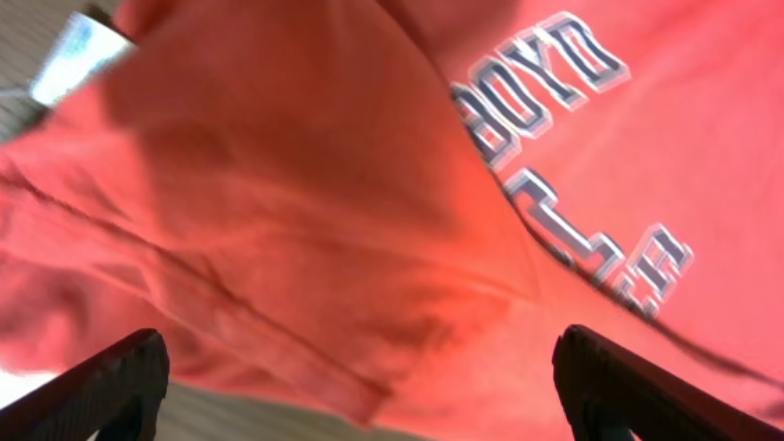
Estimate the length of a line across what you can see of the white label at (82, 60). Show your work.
True size ≈ 3.1 cm
Endpoints: (57, 103), (105, 23)
Size in pixels = √((105 − 57)² + (103 − 23)²) = 93 px
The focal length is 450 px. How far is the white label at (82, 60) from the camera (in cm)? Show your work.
Depth = focal length × true size ÷ size in pixels = 450 × 3.1 ÷ 93 = 15.0 cm
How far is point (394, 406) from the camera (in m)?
0.242
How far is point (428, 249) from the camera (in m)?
0.221
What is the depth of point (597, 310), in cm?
28.5
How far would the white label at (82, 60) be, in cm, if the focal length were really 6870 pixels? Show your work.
Depth = focal length × true size ÷ size in pixels = 6870 × 3.1 ÷ 93 = 229.0 cm
